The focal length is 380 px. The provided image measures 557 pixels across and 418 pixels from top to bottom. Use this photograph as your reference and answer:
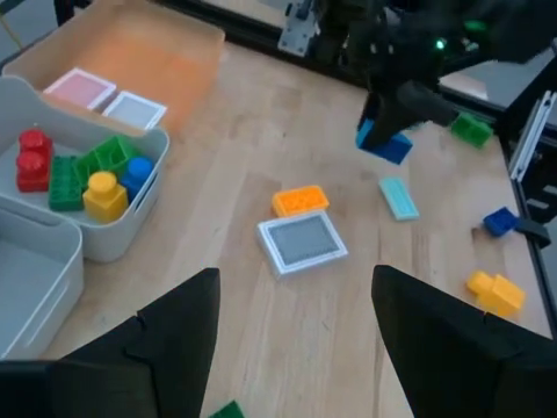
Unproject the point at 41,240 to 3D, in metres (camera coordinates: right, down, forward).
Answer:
(-0.220, 0.030, 0.335)

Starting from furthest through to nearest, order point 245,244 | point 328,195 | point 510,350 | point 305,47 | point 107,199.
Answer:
point 305,47 > point 328,195 > point 245,244 > point 107,199 > point 510,350

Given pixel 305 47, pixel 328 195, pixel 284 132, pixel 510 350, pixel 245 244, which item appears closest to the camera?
pixel 510 350

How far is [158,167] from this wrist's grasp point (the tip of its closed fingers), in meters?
0.298

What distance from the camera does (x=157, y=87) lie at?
1.768 feet

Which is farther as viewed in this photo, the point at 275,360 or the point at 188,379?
the point at 275,360

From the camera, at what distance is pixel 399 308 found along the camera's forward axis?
3.48 inches

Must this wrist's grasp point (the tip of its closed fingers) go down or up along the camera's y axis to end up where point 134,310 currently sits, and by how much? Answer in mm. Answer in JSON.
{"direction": "down", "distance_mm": 78}

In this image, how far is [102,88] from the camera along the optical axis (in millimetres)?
486

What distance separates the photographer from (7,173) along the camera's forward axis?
396mm

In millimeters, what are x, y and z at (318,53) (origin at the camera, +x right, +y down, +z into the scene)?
(70, -274, 670)

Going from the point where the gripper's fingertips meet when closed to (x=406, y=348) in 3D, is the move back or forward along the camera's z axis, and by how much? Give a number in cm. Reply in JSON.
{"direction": "back", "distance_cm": 2.3}

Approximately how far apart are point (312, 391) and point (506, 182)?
1.608ft

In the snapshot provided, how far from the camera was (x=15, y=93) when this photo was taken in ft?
1.264

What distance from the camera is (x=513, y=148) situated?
68.3 cm

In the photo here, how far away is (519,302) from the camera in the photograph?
1.468 ft

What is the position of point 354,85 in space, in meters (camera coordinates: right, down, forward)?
(0.136, -0.222, 0.684)

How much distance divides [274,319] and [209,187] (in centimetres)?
18.0

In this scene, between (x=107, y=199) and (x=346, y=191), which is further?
(x=346, y=191)

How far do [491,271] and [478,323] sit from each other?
0.507 m

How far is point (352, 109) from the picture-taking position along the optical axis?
2.100ft

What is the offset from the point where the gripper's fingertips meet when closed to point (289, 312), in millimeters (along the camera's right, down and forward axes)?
(7, 89, 287)

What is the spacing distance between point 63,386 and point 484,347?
0.200 ft

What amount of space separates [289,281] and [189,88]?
0.329 metres

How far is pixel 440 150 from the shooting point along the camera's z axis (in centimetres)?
63.8

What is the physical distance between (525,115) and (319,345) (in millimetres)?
563

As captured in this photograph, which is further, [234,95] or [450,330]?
[234,95]
